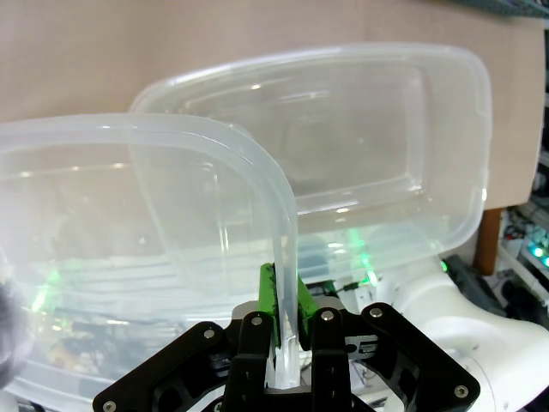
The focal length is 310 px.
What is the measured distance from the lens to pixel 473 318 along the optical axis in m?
0.337

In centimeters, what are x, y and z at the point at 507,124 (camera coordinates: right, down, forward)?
(32.9, -12.3, 34.1)

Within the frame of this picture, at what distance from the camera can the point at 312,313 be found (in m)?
0.111

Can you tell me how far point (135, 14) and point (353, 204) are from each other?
0.339m

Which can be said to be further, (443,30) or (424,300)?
(424,300)

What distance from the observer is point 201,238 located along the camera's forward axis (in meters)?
0.354

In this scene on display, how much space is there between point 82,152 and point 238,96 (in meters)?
0.194

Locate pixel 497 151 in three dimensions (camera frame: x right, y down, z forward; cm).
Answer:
(31.6, -8.6, 35.8)

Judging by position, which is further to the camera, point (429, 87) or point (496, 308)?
point (496, 308)

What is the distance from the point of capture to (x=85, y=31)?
0.855 ft

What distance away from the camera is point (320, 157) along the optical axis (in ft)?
1.148

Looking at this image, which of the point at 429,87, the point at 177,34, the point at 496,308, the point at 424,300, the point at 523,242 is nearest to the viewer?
the point at 177,34

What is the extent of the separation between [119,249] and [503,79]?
1.817 ft

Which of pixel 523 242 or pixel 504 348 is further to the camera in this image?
pixel 523 242

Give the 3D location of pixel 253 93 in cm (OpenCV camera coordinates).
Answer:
(-2.3, -12.5, 31.3)

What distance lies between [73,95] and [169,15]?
14.5cm

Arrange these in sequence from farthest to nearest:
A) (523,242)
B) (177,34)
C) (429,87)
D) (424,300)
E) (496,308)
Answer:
(523,242) > (496,308) > (424,300) > (429,87) > (177,34)

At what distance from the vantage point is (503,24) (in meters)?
0.276

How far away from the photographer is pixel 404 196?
1.243ft

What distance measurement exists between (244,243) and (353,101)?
202 millimetres

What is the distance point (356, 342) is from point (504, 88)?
41.6cm

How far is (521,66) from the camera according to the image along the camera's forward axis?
0.991 ft

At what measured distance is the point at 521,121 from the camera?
1.112 feet
